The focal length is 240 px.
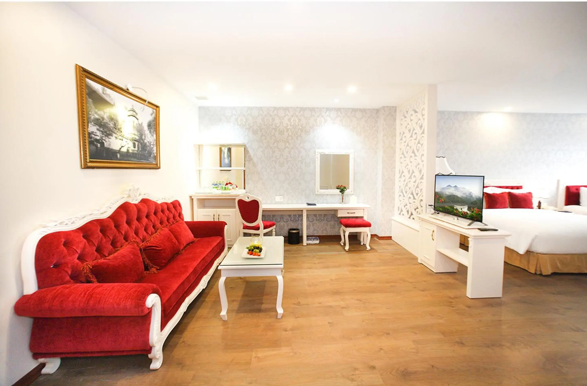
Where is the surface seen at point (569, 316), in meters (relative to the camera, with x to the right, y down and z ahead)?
(2.77, 1.23, 2.39)

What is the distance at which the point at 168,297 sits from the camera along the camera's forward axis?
191 cm

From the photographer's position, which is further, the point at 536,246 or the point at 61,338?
the point at 536,246

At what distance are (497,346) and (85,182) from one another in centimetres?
382

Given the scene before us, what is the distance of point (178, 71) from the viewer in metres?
3.21

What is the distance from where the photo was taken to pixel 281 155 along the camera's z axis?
16.5ft

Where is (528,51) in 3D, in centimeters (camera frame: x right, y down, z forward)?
(264, -158, 267)

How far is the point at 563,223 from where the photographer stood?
343 cm

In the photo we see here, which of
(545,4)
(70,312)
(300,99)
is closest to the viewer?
(70,312)

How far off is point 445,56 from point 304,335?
11.1 ft

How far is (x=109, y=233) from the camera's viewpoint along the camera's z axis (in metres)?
2.15

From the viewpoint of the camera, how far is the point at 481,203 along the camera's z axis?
2.94 metres

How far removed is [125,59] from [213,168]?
2.27m

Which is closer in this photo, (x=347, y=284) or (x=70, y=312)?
(x=70, y=312)

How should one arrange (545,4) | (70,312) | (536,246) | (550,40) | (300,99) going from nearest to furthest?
(70,312)
(545,4)
(550,40)
(536,246)
(300,99)

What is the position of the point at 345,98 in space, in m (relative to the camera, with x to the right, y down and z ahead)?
(0.96, -1.74, 4.38)

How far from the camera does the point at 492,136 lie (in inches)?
213

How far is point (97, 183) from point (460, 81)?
4868mm

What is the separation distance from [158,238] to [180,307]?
2.79 feet

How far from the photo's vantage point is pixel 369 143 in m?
5.15

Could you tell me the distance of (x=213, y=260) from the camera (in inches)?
123

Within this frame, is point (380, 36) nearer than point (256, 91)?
Yes

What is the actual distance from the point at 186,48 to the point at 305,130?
2832 millimetres
